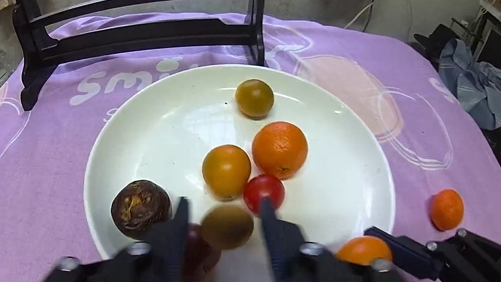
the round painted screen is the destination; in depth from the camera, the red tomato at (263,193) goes farther
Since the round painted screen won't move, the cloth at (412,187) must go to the left in the image to meet it.
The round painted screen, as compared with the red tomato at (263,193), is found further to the left in the image.
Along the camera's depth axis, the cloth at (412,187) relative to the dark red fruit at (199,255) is farther.
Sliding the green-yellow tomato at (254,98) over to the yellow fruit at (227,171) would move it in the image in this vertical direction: down.
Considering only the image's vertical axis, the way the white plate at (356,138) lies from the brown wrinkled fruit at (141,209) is up.
